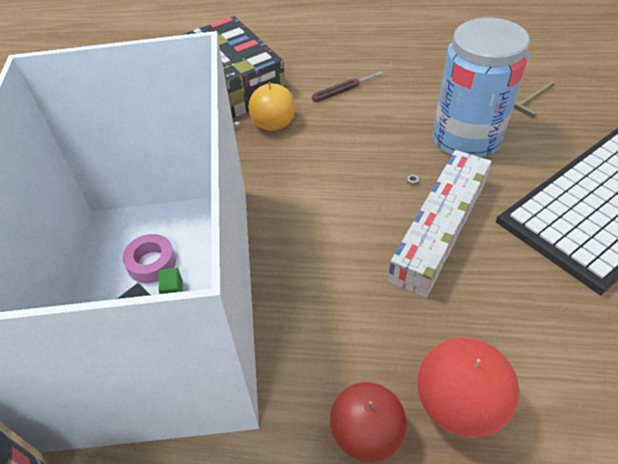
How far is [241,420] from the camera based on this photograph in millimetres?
460

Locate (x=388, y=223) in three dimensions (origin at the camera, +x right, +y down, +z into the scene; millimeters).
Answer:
(93, -10, 630)

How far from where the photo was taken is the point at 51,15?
0.994m

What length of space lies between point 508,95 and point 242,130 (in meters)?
0.346

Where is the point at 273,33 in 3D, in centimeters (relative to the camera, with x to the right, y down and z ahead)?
(-6.1, -34.2, 91.4)

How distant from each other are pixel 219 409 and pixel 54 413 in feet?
0.427

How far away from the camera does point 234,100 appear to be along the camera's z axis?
2.455 ft

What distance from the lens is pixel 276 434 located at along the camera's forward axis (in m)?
0.476

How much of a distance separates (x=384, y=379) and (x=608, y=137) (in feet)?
1.436

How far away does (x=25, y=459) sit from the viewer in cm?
40.0

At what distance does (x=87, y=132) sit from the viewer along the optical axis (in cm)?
56.6

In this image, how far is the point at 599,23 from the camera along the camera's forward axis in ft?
2.906

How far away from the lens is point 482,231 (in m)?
0.618

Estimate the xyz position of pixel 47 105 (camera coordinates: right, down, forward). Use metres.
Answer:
(-0.269, -0.130, 0.534)

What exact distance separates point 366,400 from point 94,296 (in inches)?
12.68

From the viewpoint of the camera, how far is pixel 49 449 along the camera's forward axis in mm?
466

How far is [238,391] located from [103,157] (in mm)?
328
